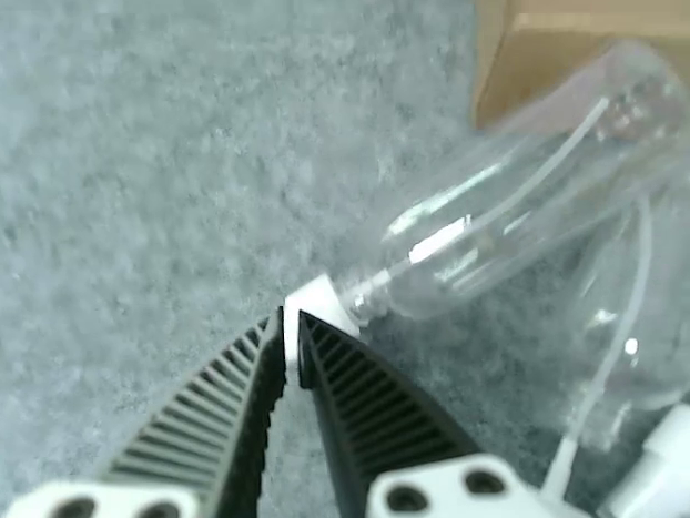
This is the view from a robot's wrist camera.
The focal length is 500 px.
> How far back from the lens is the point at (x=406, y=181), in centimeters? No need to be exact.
Around 18 cm
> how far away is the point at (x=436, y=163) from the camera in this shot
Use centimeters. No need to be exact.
Around 18 cm
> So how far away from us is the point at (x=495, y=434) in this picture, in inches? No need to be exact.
Around 6 in
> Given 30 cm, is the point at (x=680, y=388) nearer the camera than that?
Yes
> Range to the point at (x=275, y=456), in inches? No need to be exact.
Around 6 in
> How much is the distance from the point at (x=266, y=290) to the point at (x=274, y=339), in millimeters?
Around 57 mm
